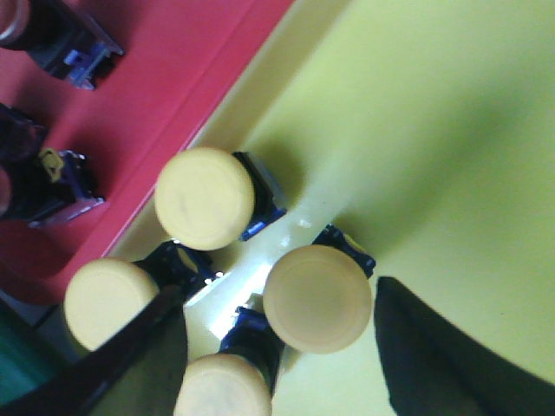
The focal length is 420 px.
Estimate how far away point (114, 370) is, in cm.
7.5
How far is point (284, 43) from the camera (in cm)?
21.4
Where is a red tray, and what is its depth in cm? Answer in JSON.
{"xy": [189, 48], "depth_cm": 23.2}
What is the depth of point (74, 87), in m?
0.245
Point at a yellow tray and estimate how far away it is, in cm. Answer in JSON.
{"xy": [400, 119], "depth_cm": 21.2}
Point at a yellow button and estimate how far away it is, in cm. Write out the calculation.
Position in the image: (316, 298)
Opposite edges: (293, 250), (341, 348)
Apparent size = sqrt((341 - 293)^2 + (348 - 250)^2) = 109 px
True size: about 3.6 cm
Depth = focal length * true size / apparent size = 420 * 3.6 / 109 = 13.9 cm
